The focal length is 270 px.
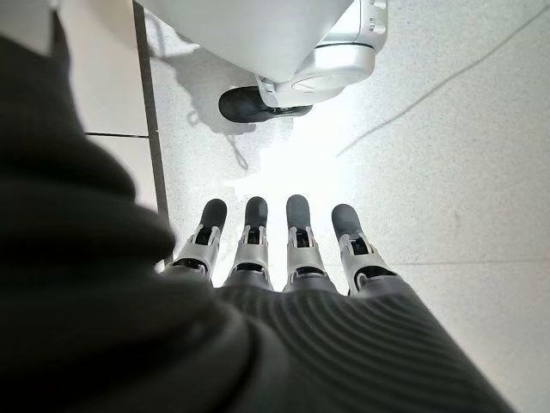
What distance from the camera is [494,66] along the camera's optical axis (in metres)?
0.547

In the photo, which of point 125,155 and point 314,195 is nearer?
point 125,155

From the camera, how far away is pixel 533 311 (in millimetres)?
630

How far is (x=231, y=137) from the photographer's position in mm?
565

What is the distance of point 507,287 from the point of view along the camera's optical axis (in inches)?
24.41

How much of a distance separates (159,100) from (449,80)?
573 millimetres

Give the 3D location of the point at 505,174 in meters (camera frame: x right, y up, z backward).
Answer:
(0.516, 0.032, -0.582)

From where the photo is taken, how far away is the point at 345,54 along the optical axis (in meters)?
0.221

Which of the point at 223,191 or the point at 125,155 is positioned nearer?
the point at 125,155

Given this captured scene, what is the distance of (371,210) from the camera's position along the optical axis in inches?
23.40

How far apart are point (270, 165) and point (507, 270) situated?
0.569 metres

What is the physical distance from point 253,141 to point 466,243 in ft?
1.671

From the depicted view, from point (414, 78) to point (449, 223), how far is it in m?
0.311

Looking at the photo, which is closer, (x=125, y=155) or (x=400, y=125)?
(x=125, y=155)

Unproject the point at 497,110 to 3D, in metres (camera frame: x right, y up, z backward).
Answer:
(0.480, 0.158, -0.561)

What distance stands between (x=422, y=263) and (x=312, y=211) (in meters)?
0.268

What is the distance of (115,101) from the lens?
0.385 m

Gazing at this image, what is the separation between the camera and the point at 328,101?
0.554m

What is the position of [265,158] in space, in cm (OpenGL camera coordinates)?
(1.8, 6.7, -57.4)

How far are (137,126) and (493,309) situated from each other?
82.9 cm

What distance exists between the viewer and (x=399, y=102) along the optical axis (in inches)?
21.86
